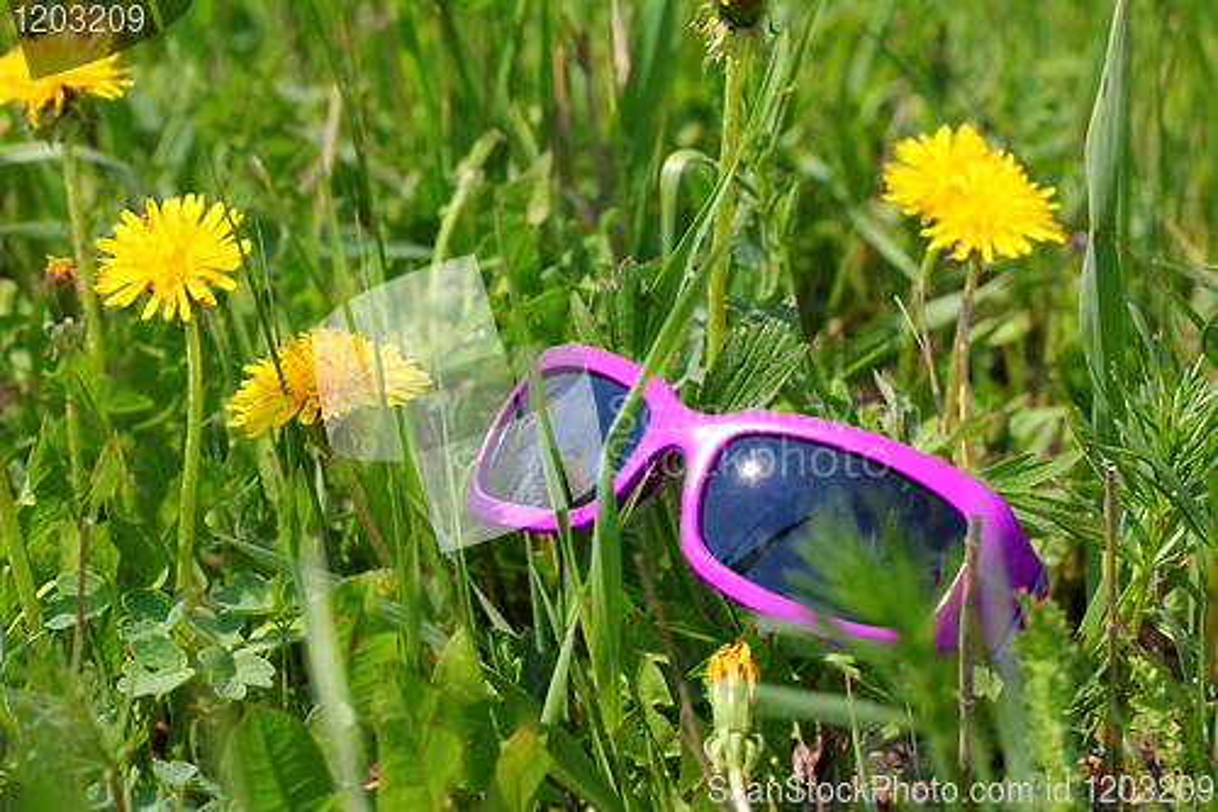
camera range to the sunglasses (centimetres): 29
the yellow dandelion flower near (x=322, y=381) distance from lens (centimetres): 28
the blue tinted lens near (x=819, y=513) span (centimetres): 6
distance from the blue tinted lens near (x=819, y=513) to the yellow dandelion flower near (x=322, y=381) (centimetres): 11
